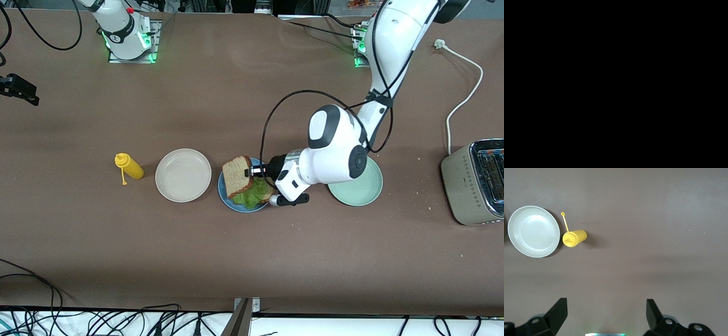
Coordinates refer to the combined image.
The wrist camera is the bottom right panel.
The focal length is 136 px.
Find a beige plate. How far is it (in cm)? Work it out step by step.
Position in the image: (534, 231)
Edge pixels: (514, 212), (553, 251)
Span in the image = sqrt((553 - 514)^2 + (251 - 212)^2) = 55 px
Actual span ≈ 20.0 cm
Distance from the camera = focal length * actual span / span in the image = 136 * 20.0 / 55 = 49.5 cm
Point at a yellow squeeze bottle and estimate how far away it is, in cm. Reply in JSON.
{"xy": [575, 238], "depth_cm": 41.2}
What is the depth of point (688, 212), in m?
0.537
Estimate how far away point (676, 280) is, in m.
0.600
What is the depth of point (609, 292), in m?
0.607
